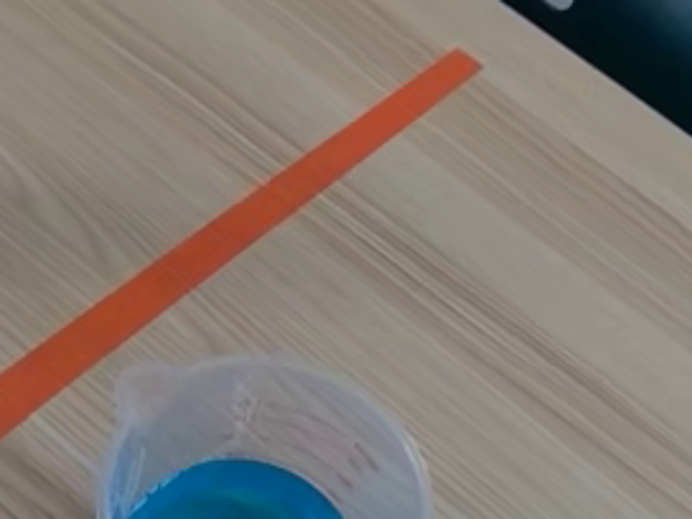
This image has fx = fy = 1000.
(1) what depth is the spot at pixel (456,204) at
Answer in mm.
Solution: Approx. 489 mm
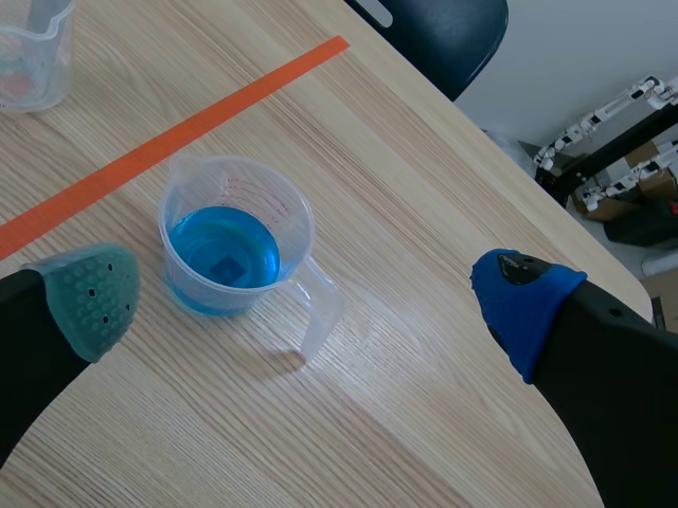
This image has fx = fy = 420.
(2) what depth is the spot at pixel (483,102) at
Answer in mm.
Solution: Approx. 1495 mm
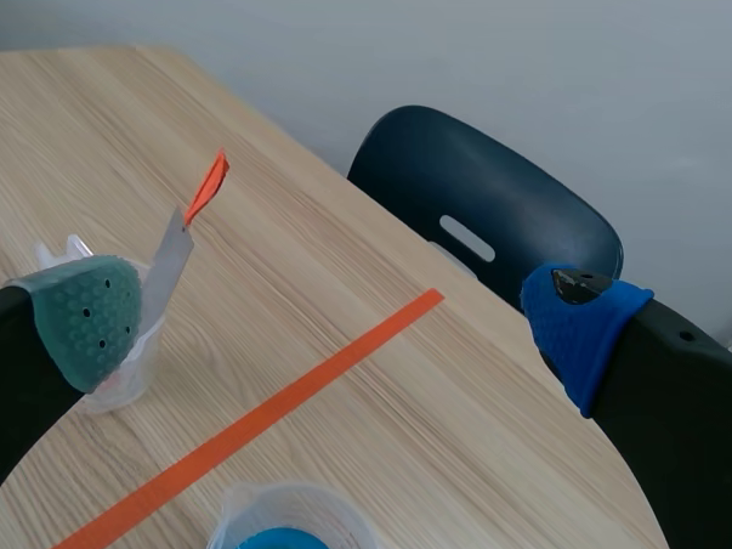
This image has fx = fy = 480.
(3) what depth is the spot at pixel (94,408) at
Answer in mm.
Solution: Approx. 337 mm
